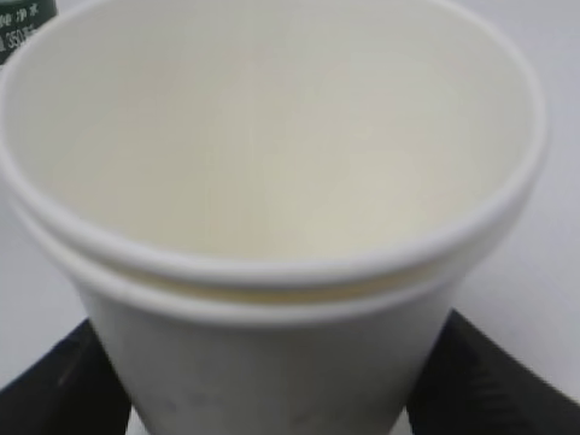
checking depth order, the point at (414,136) or the point at (509,262) nearer the camera?
The point at (414,136) is nearer.
Which is farther away in this picture, the point at (60,51) or the point at (568,334)?
The point at (568,334) is the farther one.
How far does the camera sit from the point at (422,21)?
Close to 94 mm.
is the camera less than 63 mm away from the point at (367,398)
Answer yes or no.
No.
What's the distance from my viewpoint to the point at (358,389)?
Around 81 mm.
For the log: distance between the point at (60,51) and the point at (414,136)?
The distance is about 58 mm.
